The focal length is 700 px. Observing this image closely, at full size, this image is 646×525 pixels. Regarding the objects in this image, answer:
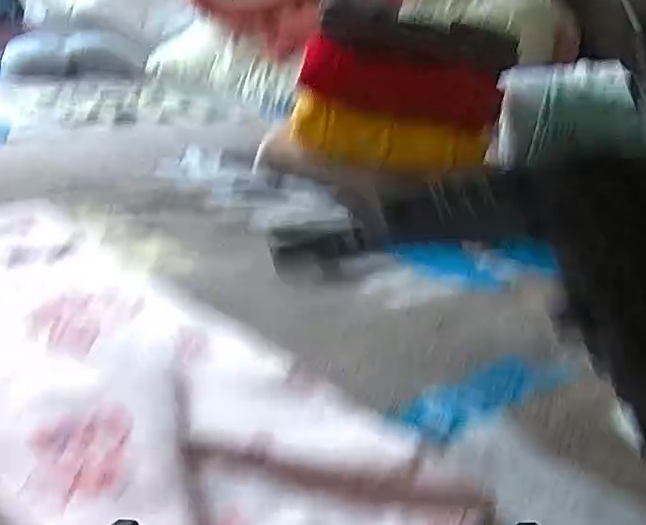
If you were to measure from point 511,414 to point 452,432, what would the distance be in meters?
0.043

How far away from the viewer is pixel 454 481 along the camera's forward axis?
25.1cm

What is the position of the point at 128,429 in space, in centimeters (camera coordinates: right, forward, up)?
(-7.2, 24.5, -6.0)

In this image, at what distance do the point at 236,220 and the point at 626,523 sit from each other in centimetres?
35.3

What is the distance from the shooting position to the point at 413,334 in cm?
38.7

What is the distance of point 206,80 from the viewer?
43.80 inches

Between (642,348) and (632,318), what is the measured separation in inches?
0.47

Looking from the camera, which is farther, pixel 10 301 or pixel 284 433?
pixel 10 301

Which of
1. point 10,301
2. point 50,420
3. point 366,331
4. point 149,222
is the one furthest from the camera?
point 149,222

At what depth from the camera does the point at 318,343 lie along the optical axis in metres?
0.356

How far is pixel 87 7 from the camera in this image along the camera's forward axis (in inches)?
51.09

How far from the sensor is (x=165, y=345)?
0.308 m

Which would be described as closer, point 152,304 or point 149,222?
point 152,304

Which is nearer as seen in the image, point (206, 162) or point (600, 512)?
point (600, 512)

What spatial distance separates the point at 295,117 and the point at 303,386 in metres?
0.404

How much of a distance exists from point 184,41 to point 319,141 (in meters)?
0.648

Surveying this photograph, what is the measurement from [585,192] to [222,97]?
3.094 ft

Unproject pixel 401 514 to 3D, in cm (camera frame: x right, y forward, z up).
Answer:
(2.8, 23.8, -9.0)

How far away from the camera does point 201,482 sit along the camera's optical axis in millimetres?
230

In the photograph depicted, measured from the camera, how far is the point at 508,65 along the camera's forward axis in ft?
2.033

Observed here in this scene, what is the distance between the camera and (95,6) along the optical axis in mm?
1302

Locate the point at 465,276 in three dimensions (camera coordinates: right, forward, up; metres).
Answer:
(0.103, 0.500, -0.009)

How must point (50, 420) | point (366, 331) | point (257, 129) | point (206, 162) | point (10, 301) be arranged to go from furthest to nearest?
point (257, 129) → point (206, 162) → point (366, 331) → point (10, 301) → point (50, 420)
